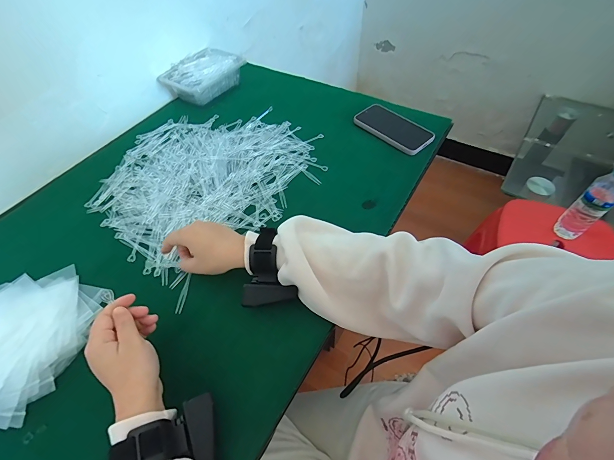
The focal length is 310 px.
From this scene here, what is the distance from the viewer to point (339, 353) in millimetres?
517

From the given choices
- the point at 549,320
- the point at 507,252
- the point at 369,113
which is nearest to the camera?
the point at 549,320

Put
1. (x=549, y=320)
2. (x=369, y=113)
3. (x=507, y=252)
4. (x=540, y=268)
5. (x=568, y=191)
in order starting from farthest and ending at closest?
1. (x=568, y=191)
2. (x=369, y=113)
3. (x=507, y=252)
4. (x=540, y=268)
5. (x=549, y=320)

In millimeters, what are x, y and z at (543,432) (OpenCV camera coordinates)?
(163, 139, 211)

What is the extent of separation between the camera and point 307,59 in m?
1.311

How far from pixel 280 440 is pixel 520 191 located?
94.3 centimetres

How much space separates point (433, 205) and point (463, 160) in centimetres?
32.0

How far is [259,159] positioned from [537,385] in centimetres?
51.1

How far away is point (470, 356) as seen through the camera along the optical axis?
297mm

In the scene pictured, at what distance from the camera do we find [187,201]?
0.531 metres

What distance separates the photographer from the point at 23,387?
352 mm

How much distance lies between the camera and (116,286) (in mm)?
452

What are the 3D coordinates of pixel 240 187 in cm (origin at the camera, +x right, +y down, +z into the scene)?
(-11.8, -7.6, 54.4)

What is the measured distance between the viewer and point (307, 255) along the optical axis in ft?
1.266

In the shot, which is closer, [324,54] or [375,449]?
[375,449]

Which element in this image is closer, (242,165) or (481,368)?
(481,368)

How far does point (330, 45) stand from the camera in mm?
1303

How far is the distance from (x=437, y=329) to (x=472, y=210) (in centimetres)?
132.2

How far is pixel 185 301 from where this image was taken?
436 mm

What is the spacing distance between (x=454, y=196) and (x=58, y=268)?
4.931ft

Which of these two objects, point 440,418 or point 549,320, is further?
point 440,418

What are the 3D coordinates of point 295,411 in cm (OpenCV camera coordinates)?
(-2.0, 31.3, 52.7)

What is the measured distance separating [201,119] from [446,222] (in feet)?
4.019
